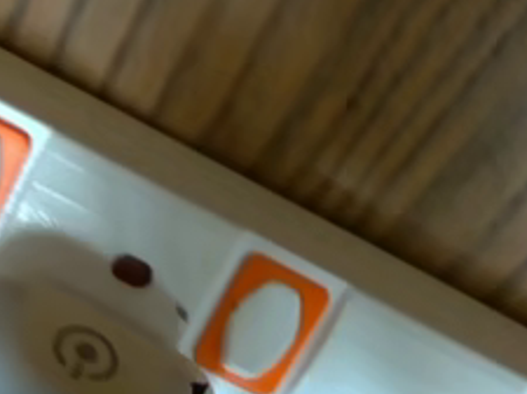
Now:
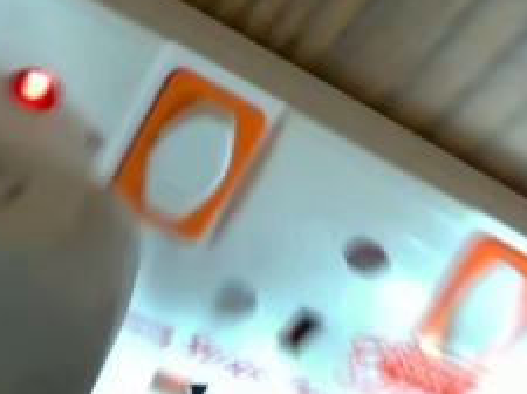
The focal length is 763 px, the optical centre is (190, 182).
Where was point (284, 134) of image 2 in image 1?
[345, 310]
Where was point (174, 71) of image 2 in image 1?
[249, 255]
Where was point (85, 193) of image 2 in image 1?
[168, 363]
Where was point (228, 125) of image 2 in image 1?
[295, 301]
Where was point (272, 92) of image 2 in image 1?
[335, 273]
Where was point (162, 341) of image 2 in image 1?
out of view
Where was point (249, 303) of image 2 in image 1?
out of view
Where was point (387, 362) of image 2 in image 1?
out of view
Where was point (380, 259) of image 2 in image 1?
out of view
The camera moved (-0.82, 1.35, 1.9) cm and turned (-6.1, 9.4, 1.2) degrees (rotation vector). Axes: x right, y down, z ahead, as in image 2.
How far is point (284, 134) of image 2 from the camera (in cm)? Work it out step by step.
Same point in image 1: (345, 310)
Lens distortion: small
Without the rotation = (345, 310) rotated by (6.1, -9.4, -1.2) degrees = (218, 224)
Parallax in y = 224 - 134 = 90 px
Pixels from centre = 224 - 182 = 42 px
Depth = (focal length * move down - pixels from centre * move ahead) / parallax = (763 * 1.35 - 42 * 1.9) / 90 = (1030.05 - 79.8) / 90 = 950.25 / 90 = 10.6 cm
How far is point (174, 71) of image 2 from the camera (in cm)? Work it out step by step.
Same point in image 1: (249, 255)
Lens distortion: small
Without the rotation = (249, 255) rotated by (6.1, -9.4, -1.2) degrees = (124, 173)
Parallax in y = 173 - 71 = 102 px
Pixels from centre = 173 - 182 = -9 px
Depth = (focal length * move down - pixels from centre * move ahead) / parallax = (763 * 1.35 - (-9) * 1.9) / 102 = (1030.05 - (-17.1)) / 102 = 1047.15 / 102 = 10.3 cm
